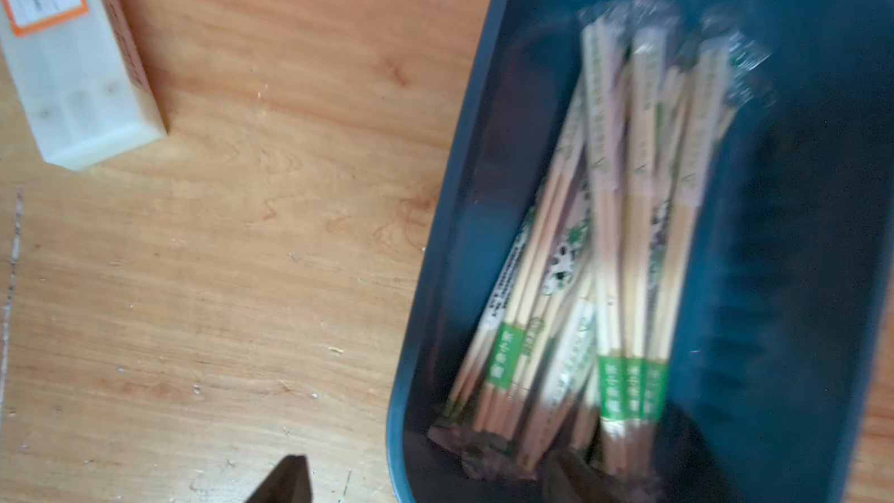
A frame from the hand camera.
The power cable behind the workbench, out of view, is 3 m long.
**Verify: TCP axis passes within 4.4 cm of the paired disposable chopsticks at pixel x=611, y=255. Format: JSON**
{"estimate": false}

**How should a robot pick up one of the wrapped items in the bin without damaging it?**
Grip it gently around the middle, in line with its narrow width, and lift it slowly so the thin plastic wrapper doesn't tear.

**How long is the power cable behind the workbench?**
3 m long

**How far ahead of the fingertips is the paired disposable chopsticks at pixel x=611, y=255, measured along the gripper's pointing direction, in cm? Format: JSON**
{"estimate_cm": 10.8}

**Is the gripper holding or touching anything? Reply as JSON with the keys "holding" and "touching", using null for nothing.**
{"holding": null, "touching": null}

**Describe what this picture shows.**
A dark blue bin holding plastic-wrapped disposable chopsticks sits on a wooden surface, with a whitish object with an orange-edged label at the top left and dark gripper tips at the bottom edge.

